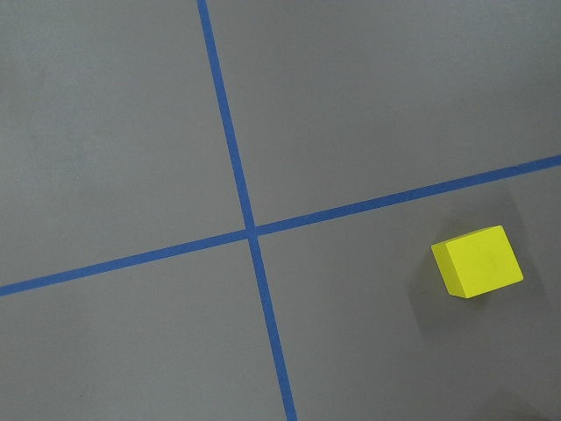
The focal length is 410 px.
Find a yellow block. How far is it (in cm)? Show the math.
Position in the image: (478, 263)
Opposite edges: (442, 274), (512, 251)
Span in the image = sqrt((512 - 442)^2 + (274 - 251)^2) = 74 px
True span: about 6.3 cm
Depth = focal length * true span / span in the image = 410 * 6.3 / 74 = 34.9 cm
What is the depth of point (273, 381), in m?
0.399
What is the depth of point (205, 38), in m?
0.441
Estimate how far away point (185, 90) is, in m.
0.437
